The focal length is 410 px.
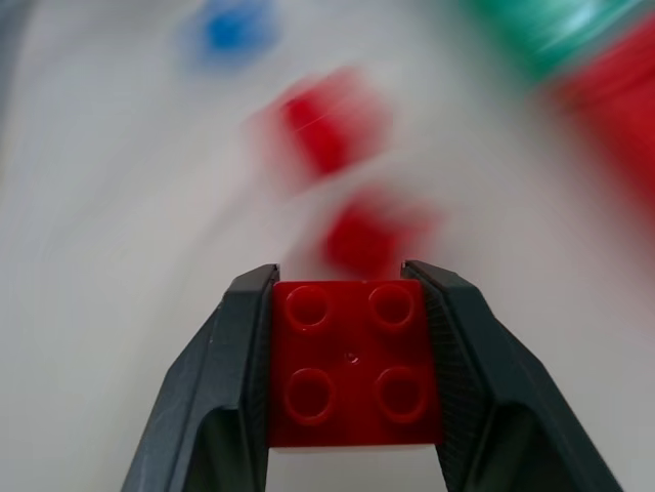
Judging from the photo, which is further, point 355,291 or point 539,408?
point 355,291

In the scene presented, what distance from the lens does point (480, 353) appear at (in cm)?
6.2

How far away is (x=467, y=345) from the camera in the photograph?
0.065 metres

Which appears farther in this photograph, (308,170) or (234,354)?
(308,170)

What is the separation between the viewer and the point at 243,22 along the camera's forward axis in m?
0.202

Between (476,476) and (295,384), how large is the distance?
0.033 metres

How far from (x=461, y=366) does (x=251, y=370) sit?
33 mm

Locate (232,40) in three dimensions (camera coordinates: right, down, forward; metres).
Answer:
(-0.043, -0.098, 0.195)

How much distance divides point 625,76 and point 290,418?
15.6 cm

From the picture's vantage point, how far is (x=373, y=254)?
0.134 meters

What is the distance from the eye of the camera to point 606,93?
0.143m

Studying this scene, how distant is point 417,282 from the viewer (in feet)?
0.271

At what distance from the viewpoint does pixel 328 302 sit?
0.079m

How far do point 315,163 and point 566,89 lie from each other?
0.339 feet

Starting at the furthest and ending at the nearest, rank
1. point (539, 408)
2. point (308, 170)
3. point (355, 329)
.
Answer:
point (308, 170) > point (355, 329) > point (539, 408)

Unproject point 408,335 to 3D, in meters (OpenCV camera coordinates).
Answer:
(0.017, 0.017, 0.078)

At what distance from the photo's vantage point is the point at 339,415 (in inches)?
2.81

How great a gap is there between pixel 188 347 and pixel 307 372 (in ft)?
0.069

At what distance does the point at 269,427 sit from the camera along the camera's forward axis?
7.1 centimetres

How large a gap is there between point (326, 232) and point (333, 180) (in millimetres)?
22

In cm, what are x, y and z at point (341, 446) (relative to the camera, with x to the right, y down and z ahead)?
(0.3, 3.5, 7.0)

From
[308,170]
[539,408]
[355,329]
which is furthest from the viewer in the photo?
[308,170]
